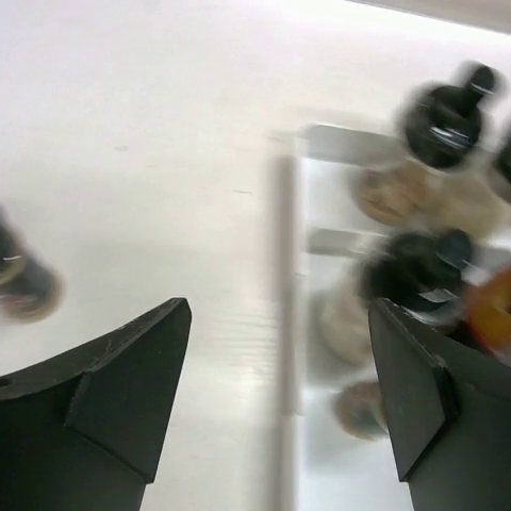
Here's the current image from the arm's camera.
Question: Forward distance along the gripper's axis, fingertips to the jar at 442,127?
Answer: 156 millimetres.

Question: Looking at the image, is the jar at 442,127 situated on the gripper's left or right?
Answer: Right.

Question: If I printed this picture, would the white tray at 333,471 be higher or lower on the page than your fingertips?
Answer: Lower.

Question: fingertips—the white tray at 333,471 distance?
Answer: 185 millimetres.

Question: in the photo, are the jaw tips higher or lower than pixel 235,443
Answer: Higher.

